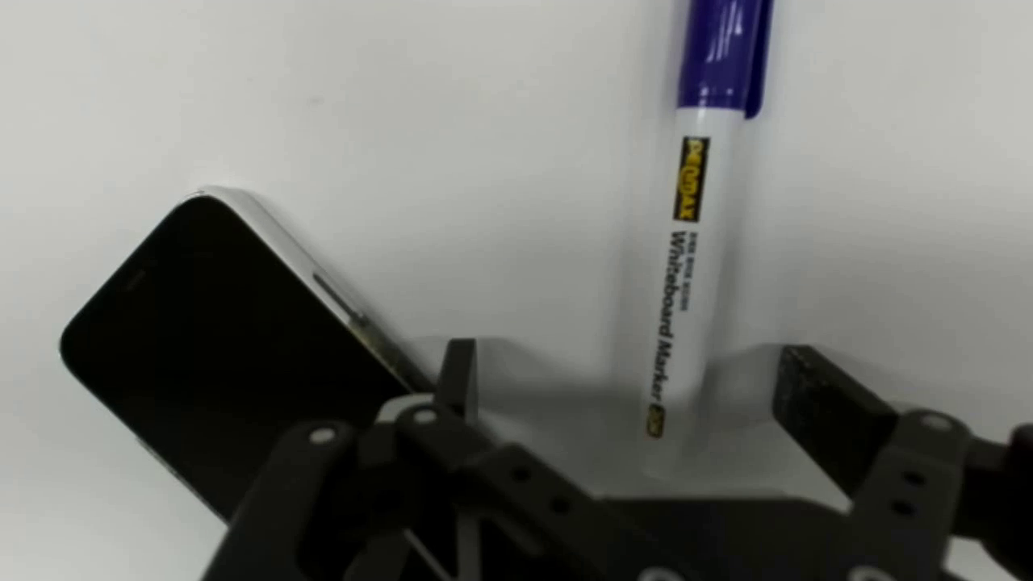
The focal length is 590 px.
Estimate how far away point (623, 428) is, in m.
0.17
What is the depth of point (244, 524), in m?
0.09
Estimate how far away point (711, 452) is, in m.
0.17
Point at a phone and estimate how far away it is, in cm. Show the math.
Pixel: (235, 347)
Endpoints: (149, 450), (326, 273)
Span in pixels = √((326 - 149)² + (450 - 273)²) = 250 px
Physical span ≈ 7.3 cm
Distance = focal length · physical span / span in pixels = 590 · 7.3 / 250 = 17.2 cm
